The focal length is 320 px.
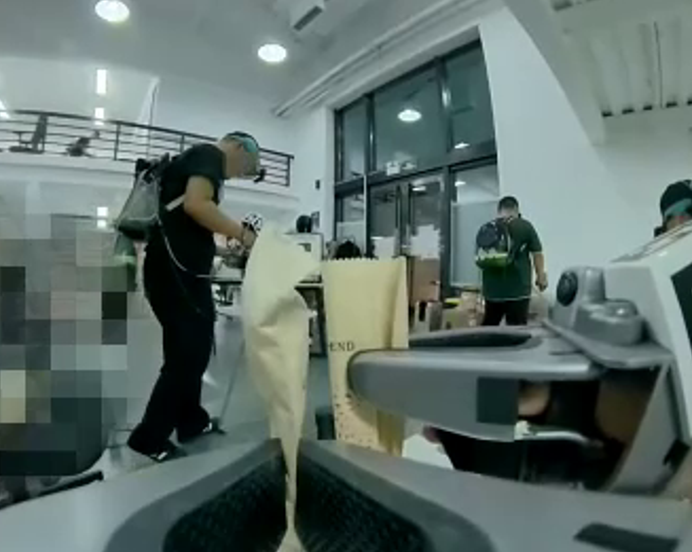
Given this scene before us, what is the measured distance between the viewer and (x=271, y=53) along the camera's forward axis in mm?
5413

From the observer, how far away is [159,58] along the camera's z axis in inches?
195.26

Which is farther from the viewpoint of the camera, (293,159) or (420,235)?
(293,159)

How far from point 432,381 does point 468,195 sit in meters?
5.276

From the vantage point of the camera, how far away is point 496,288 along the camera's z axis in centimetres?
297.3

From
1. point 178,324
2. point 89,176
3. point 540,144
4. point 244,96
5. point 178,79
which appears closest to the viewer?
point 178,324

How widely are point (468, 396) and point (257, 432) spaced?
172.5 centimetres

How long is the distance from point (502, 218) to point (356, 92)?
453.7cm

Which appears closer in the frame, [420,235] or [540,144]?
[540,144]

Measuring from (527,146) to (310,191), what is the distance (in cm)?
437.2

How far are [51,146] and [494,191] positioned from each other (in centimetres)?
765.1

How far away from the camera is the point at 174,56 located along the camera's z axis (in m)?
5.071

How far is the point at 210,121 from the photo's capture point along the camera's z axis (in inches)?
240.35

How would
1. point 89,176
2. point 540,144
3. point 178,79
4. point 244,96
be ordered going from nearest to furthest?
point 540,144
point 89,176
point 178,79
point 244,96

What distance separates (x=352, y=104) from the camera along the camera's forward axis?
21.347 ft

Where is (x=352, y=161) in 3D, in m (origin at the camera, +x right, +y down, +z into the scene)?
(0.176, -2.395, 6.530)

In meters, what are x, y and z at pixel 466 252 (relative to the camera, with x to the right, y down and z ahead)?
(1.851, -0.355, 4.867)

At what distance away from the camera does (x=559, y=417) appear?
120 mm

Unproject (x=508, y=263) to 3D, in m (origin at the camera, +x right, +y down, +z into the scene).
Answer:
(1.499, -0.118, 2.862)

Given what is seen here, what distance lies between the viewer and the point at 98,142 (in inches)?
186.17

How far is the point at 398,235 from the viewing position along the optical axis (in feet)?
18.583

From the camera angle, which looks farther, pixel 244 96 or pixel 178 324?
pixel 244 96

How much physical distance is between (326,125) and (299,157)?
39.21 inches
